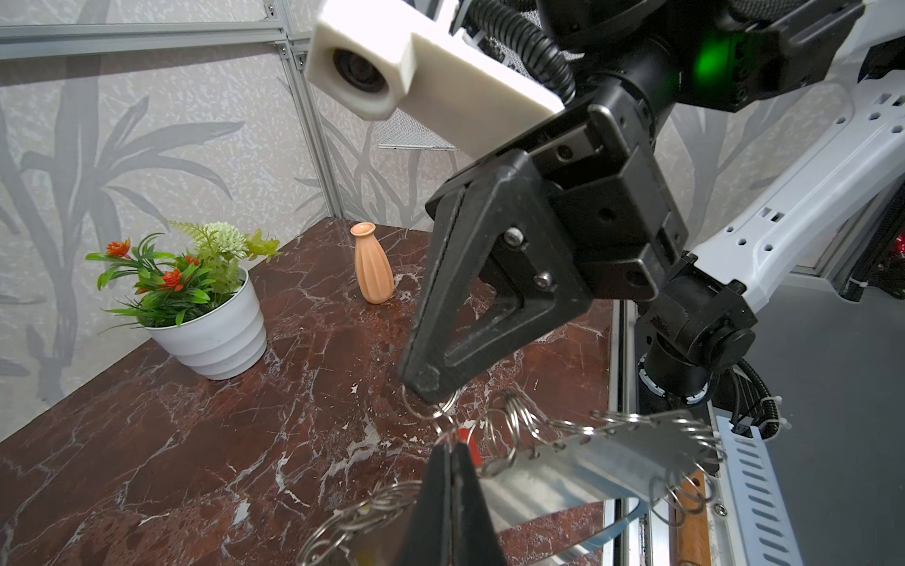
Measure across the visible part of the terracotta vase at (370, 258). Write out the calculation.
Physical size ≈ 13.0 cm
Edges: (361, 222), (381, 302)
Size in the image = √((381 - 361)² + (302 - 222)²) = 82 px
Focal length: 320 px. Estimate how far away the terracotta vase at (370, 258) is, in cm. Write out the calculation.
Distance from the camera = focal length × physical size / size in the image = 320 × 13.0 / 82 = 50.7 cm
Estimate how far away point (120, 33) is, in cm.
44.8
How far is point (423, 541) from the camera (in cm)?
6.1
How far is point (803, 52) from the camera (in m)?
0.139
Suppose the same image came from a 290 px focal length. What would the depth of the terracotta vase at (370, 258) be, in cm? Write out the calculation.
Distance from the camera = focal length × physical size / size in the image = 290 × 13.0 / 82 = 46.0 cm
